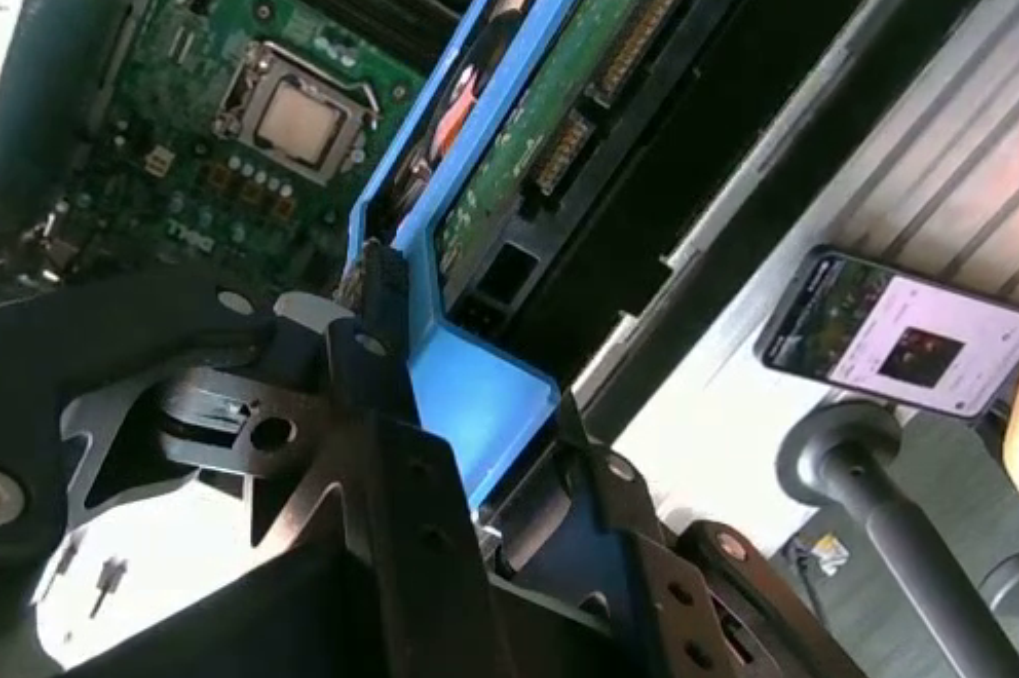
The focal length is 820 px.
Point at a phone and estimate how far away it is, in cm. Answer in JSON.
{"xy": [874, 329], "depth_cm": 47.9}
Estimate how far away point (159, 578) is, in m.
0.582
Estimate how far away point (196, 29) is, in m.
0.391
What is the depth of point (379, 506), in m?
0.082
